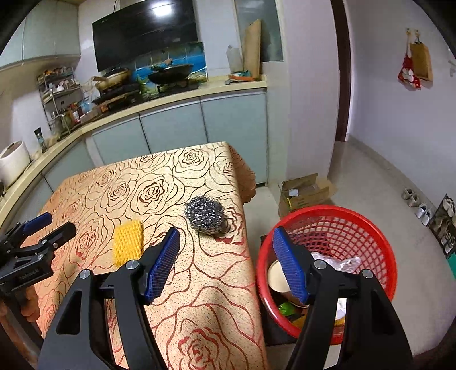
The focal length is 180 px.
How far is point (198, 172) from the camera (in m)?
0.364
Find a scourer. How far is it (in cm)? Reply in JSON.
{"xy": [204, 215], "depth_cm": 21.2}
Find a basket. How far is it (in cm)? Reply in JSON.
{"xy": [370, 228], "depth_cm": 19.9}
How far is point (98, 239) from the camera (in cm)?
24.0
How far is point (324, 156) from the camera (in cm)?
91.8
